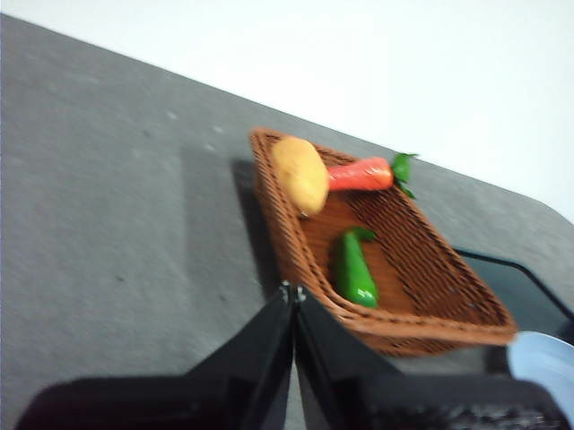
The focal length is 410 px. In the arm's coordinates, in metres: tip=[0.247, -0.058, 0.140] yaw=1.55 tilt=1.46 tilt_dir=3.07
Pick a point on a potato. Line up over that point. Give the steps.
Potato: at (302, 175)
Going straight down, the gripper lands: below the image
Error right in the image ≈ 0.035 m
Error up in the image ≈ 0.262 m
Image right, in the arm's axes = (cos(yaw), sin(yaw)) = (cos(1.55), sin(1.55)) = (0.021, 1.000)
Image up, in the arm's axes = (-sin(yaw), cos(yaw)) = (-1.000, 0.021)
Move = error right × image right + error up × image up = 0.035 × (0.021, 1.000) + 0.262 × (-1.000, 0.021) = (-0.261, 0.041) m
New position = tip + move = (0.247, -0.058) + (-0.261, 0.041) = (-0.014, -0.017) m
Length of the move = √((-0.261)² + 0.041²) = 0.264 m
Already lined up (within 0.02 m)? 0.264 ≥ 0.02, so no
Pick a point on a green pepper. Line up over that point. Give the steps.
Green pepper: at (354, 270)
Going straight down, the gripper lands: below the image
Error right in the image ≈ 0.091 m
Error up in the image ≈ 0.170 m
Image right, in the arm's axes = (cos(yaw), sin(yaw)) = (cos(1.55), sin(1.55)) = (0.021, 1.000)
Image up, in the arm's axes = (-sin(yaw), cos(yaw)) = (-1.000, 0.021)
Move = error right × image right + error up × image up = 0.091 × (0.021, 1.000) + 0.170 × (-1.000, 0.021) = (-0.168, 0.095) m
New position = tip + move = (0.247, -0.058) + (-0.168, 0.095) = (0.079, 0.037) m
Length of the move = √((-0.168)² + 0.095²) = 0.193 m
Already lined up (within 0.02 m)? 0.193 ≥ 0.02, so no
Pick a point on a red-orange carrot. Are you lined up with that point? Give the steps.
Red-orange carrot: at (359, 175)
Going straight down, the gripper lands: below the image
Error right in the image ≈ 0.109 m
Error up in the image ≈ 0.338 m
Image right, in the arm's axes = (cos(yaw), sin(yaw)) = (cos(1.55), sin(1.55)) = (0.021, 1.000)
Image up, in the arm's axes = (-sin(yaw), cos(yaw)) = (-1.000, 0.021)
Move = error right × image right + error up × image up = 0.109 × (0.021, 1.000) + 0.338 × (-1.000, 0.021) = (-0.336, 0.116) m
New position = tip + move = (0.247, -0.058) + (-0.336, 0.116) = (-0.089, 0.058) m
Length of the move = √((-0.336)² + 0.116²) = 0.355 m
Lined up (within 0.02 m)? 0.355 ≥ 0.02, so no
